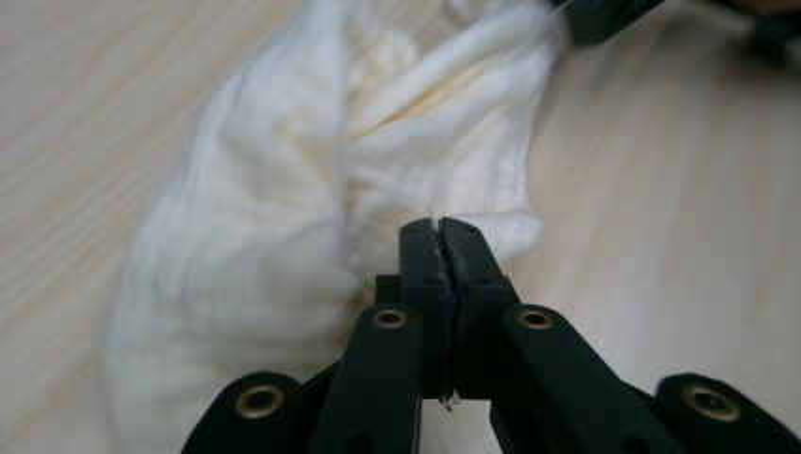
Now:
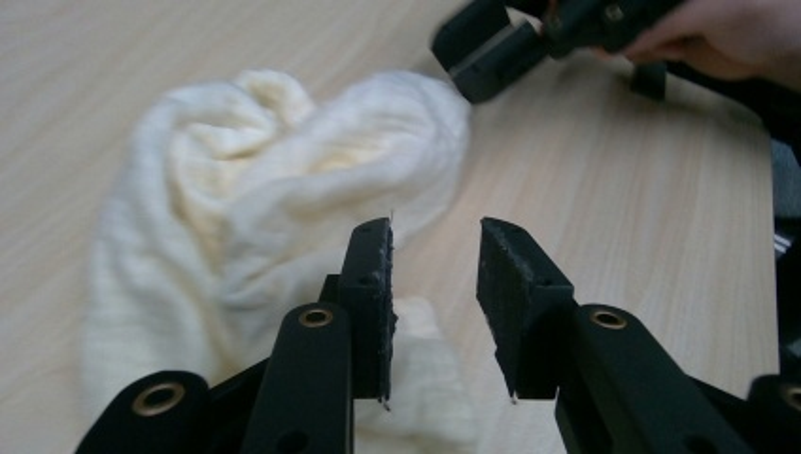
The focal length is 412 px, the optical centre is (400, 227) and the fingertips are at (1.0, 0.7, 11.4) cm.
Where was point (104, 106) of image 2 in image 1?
[179, 60]
